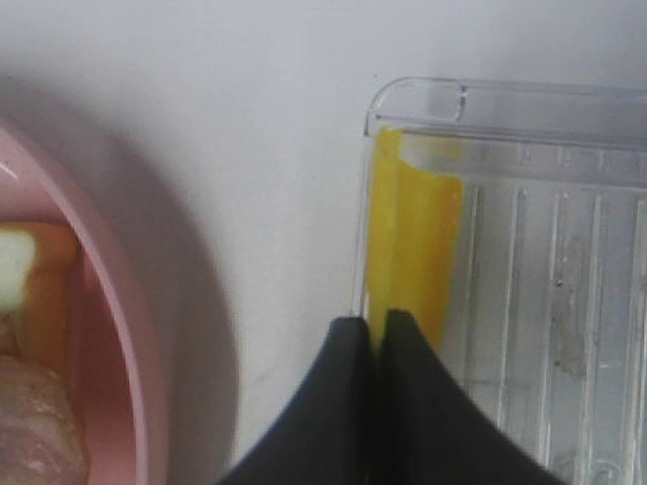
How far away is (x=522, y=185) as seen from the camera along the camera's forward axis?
0.18m

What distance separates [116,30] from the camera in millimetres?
202

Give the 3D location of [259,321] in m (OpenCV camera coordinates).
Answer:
(-0.018, 0.023, 0.198)

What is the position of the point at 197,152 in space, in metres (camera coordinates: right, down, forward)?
(-0.037, -0.026, 0.199)

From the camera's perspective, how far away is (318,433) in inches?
3.24

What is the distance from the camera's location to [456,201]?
18.2cm

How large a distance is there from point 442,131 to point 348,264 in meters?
0.05

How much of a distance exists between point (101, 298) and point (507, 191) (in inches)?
4.60

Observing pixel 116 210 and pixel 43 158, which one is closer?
pixel 43 158

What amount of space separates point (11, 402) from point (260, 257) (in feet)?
0.23

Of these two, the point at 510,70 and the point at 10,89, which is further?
the point at 10,89

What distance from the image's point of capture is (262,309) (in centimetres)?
19.8

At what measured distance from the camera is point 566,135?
0.18m

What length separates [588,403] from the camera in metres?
0.18

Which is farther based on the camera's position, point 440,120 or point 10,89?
point 10,89

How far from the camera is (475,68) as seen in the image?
0.604 feet

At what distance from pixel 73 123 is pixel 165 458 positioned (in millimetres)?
101

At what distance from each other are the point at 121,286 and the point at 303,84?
74 millimetres

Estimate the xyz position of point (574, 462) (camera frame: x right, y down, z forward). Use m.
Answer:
(0.067, 0.058, 0.182)

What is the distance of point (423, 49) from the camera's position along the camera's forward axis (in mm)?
186

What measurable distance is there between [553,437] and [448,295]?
0.151 feet
